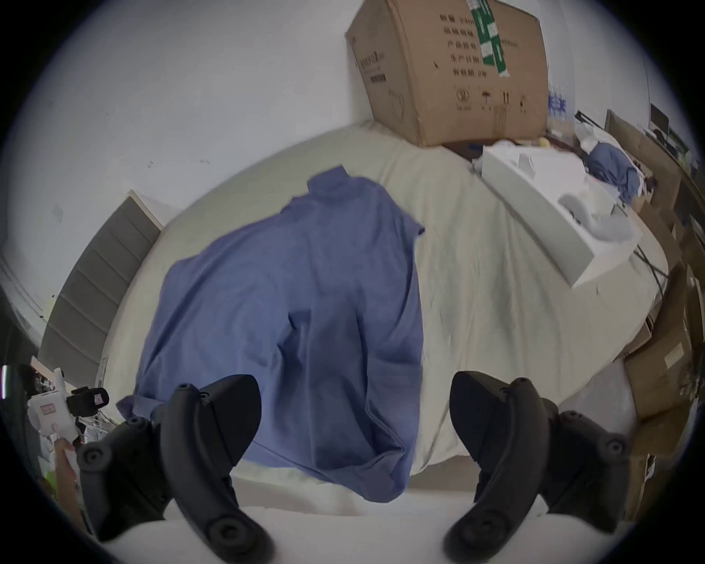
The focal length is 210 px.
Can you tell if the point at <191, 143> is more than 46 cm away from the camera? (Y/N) Y
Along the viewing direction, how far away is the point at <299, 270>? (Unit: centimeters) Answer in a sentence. Along the camera's viewing axis, the point at <299, 270> is 30.2 cm out.
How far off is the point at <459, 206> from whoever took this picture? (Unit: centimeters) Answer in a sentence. The z-distance from the camera to the point at <459, 206> is 29.7 cm.
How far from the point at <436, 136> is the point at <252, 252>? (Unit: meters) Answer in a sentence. A straight line from the point at <252, 252> to the point at <436, 136> would be 0.552 m long.
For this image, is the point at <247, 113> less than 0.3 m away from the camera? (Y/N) N
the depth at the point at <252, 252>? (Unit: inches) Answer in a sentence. The point at <252, 252> appears at a camera distance of 14.6 in.
